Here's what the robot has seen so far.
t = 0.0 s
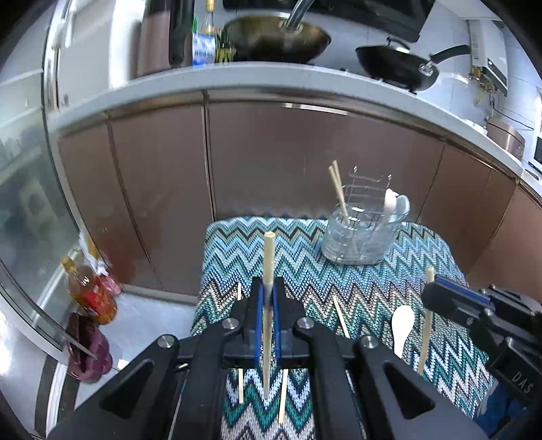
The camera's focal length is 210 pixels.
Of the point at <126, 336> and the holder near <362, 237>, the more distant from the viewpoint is the point at <126, 336>.
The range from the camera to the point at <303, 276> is 358 millimetres.
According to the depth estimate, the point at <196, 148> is 395 millimetres from the camera.
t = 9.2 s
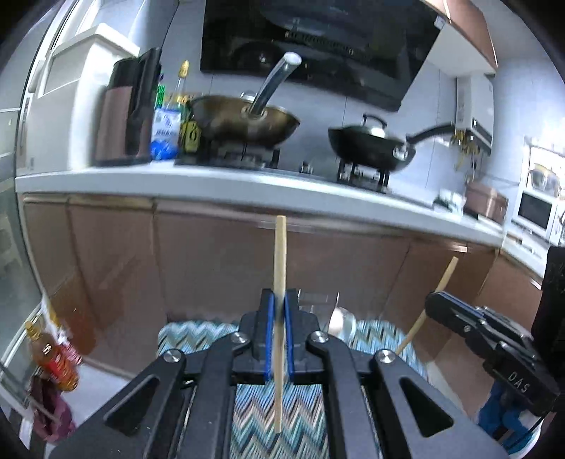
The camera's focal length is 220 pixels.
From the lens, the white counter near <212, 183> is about 345 millimetres away.
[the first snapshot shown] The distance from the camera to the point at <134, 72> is 324 millimetres.
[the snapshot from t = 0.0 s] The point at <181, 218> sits 510 millimetres from the camera.
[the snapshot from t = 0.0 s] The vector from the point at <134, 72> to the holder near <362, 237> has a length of 637 millimetres.
